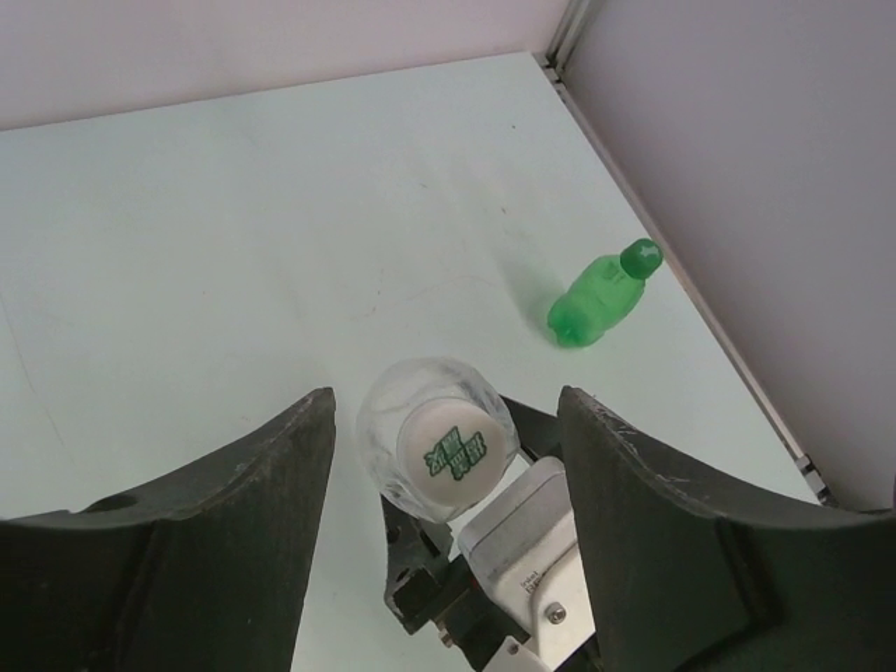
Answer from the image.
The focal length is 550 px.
**Would a block dropped immediately to the image-left of the white cap at (452, 444) crowd the space between the white cap at (452, 444) and the green bottle at (608, 287)?**
no

**Suppose the image is mirrored across its vertical midline. Is the green cap at (641, 258) then right or left of centre?**
left

**Dragging both straight at the camera, does the green bottle at (608, 287) reach it after the white cap at (452, 444)?**
yes

**Sweeping the white cap at (452, 444) away from the green cap at (641, 258) means moving it which way in the image, left or right?**
left

**With a dark bar growing down from the image's top, would the green bottle at (608, 287) stay uncovered longer than the white cap at (452, 444)?**
no

**In 'the white cap at (452, 444) is ___ the camera than the green bottle at (608, 287)', which phrase, closer to or farther from, would make the sentence right?**
closer to

